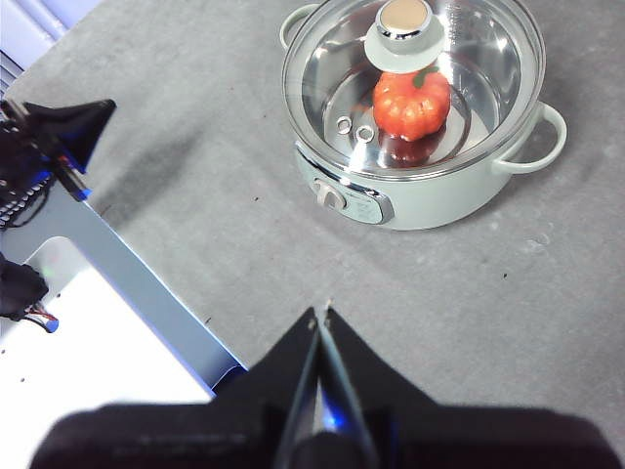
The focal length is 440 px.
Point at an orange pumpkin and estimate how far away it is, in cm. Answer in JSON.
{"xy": [412, 106], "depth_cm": 43.0}
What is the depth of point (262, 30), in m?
0.65
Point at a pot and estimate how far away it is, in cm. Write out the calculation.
Position in the image: (420, 195)
Edges: (290, 120), (548, 104)
Apparent span = sqrt((548 - 290)^2 + (120 - 104)^2) = 258 px
Actual span ≈ 22.9 cm
Depth = focal length * actual span / apparent span = 440 * 22.9 / 258 = 39.1 cm
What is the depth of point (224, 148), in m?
0.59
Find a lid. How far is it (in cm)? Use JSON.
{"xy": [322, 88], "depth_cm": 48.8}
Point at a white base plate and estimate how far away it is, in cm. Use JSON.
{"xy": [89, 342], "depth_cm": 51.7}
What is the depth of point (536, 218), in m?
0.47
